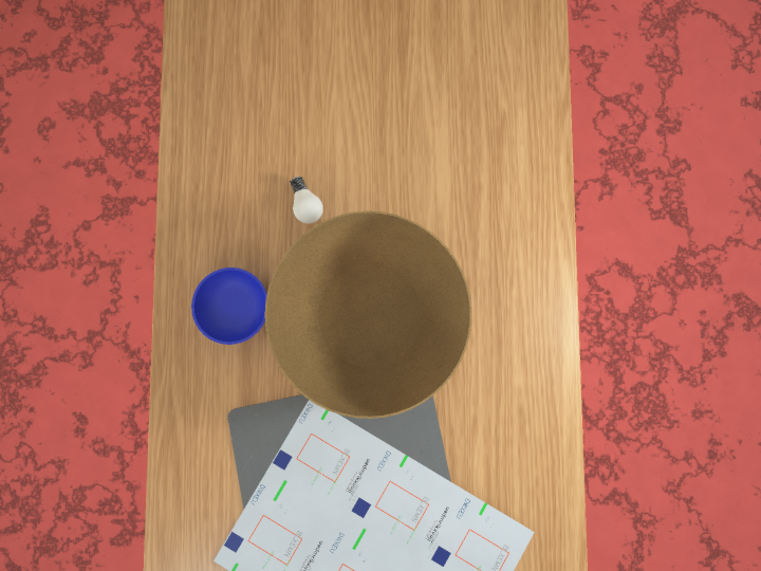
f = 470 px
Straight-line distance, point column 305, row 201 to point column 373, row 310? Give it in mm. roughly 146 millimetres
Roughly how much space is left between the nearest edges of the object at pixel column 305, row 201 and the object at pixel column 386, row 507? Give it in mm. roughly 202 millimetres
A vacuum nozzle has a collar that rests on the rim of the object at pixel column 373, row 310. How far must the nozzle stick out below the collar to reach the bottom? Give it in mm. roughly 96 millimetres
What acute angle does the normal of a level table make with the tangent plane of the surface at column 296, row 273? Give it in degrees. roughly 19°
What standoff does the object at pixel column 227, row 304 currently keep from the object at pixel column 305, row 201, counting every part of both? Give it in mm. roughly 82 millimetres
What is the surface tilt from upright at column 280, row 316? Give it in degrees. roughly 13°
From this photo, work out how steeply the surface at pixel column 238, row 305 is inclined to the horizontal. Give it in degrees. roughly 0°
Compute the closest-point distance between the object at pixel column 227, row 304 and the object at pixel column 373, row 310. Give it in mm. roughly 32 millimetres
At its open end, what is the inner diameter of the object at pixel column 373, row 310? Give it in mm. roughly 194 millimetres
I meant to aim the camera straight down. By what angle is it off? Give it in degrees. roughly 5°
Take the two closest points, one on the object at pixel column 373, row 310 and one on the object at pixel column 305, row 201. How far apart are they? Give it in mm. roughly 43 millimetres
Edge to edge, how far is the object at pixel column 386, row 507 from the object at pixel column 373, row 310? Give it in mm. roughly 46 millimetres
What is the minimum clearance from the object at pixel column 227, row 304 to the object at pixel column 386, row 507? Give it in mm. roughly 96 millimetres
